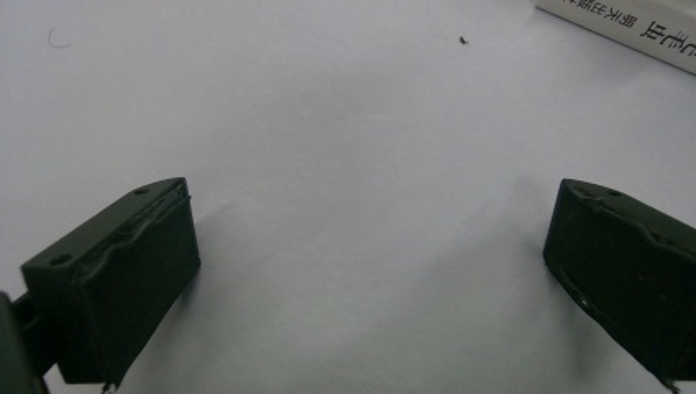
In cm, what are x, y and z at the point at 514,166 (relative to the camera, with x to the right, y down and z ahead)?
(5.0, -0.9, 10.6)

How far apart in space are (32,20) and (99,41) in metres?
0.028

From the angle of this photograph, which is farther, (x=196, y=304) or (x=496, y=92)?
(x=496, y=92)

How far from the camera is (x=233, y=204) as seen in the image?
10.1 centimetres

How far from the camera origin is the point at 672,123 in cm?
11.3

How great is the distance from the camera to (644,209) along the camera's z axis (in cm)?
6.7

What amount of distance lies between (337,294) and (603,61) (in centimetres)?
12.0

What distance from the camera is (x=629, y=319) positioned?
2.54 inches

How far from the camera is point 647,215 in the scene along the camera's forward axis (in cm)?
6.5

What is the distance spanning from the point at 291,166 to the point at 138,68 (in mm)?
66

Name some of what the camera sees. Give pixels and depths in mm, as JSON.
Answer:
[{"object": "book", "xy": [624, 28], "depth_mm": 119}]

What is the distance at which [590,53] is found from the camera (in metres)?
0.124

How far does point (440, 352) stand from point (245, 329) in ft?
0.158

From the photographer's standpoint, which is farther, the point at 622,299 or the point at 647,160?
the point at 647,160

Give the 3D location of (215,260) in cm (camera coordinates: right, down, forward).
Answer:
(-3.5, 1.7, 9.4)

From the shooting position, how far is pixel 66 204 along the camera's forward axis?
3.94 inches

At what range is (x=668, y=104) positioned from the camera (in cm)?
11.6

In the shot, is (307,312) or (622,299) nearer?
(622,299)
